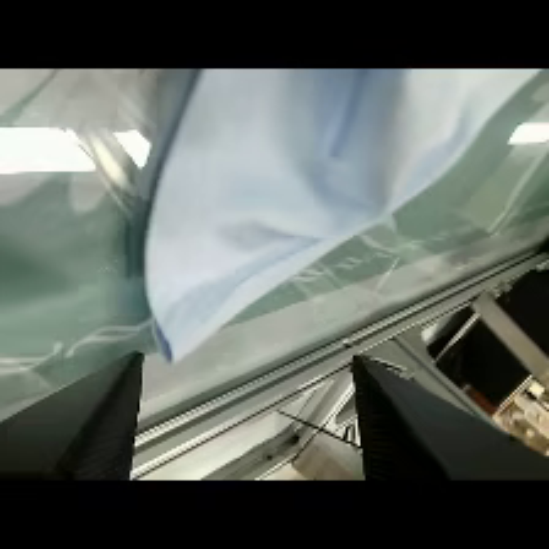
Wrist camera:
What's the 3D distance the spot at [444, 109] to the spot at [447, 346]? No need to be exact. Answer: 39 cm
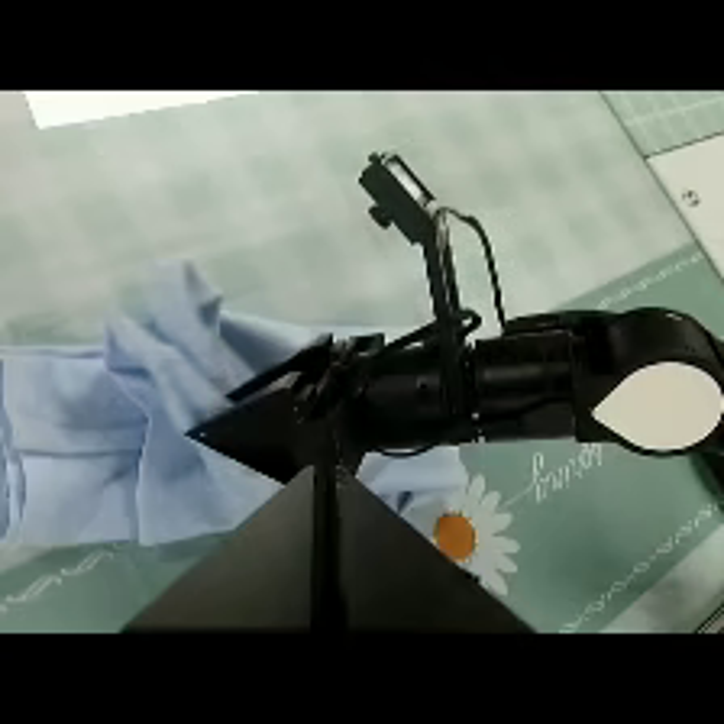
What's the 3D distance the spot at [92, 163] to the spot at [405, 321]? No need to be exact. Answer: 28 cm
